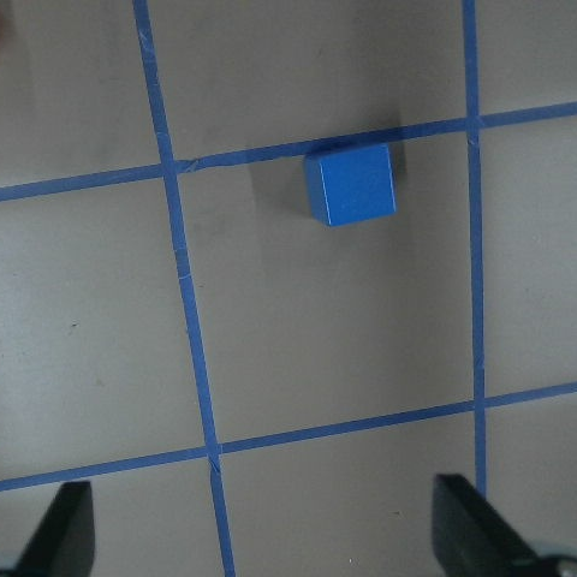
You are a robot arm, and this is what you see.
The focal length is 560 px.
(1) I need the approach-axis distance from the fingertips to the blue block.
A) 232 mm
B) 112 mm
Solution: A) 232 mm
(2) How far is the blue block laterally from where the fingertips are?
A) 78 mm left
B) 78 mm right
Solution: B) 78 mm right
(3) For the gripper to line up with the blue block, what vertical move in the tool frame is needed?
A) 110 mm up
B) 110 mm down
Solution: A) 110 mm up
